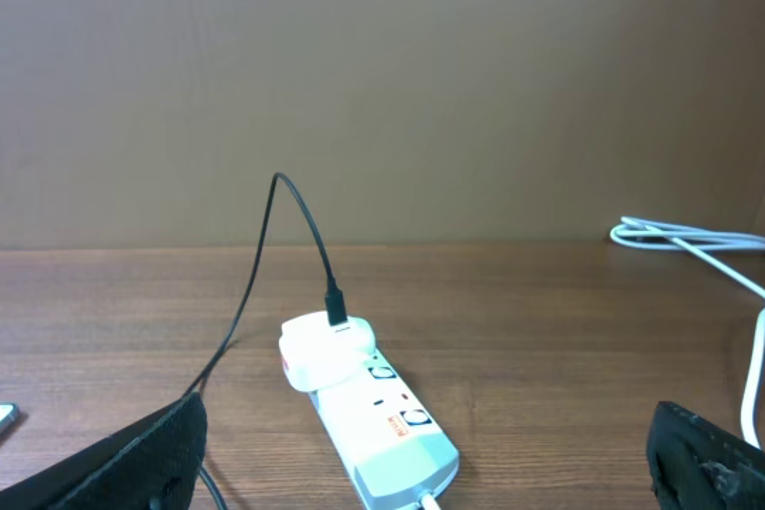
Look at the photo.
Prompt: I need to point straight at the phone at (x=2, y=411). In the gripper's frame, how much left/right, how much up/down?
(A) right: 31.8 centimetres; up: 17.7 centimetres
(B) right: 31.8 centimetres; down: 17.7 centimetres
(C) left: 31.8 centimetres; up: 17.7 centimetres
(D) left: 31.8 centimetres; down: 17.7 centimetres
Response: (D) left: 31.8 centimetres; down: 17.7 centimetres

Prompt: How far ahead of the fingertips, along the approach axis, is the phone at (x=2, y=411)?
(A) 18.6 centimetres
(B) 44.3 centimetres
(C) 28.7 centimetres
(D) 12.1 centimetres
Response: (A) 18.6 centimetres

